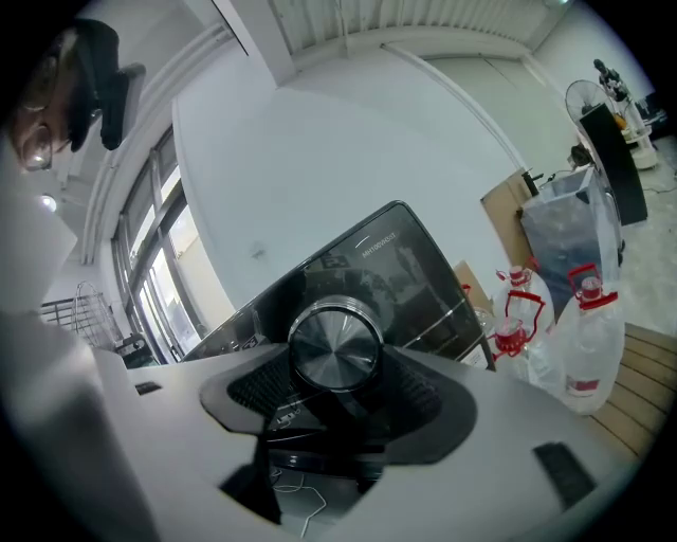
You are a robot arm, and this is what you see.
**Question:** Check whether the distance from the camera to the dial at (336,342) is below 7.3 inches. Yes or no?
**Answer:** Yes

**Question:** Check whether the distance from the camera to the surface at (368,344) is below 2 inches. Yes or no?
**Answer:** No

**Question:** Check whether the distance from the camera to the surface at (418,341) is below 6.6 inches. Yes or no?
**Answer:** Yes

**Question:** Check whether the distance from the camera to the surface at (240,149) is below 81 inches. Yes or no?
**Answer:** Yes

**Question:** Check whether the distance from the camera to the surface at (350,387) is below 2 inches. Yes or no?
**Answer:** No

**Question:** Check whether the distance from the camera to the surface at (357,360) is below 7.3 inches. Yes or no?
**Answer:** Yes

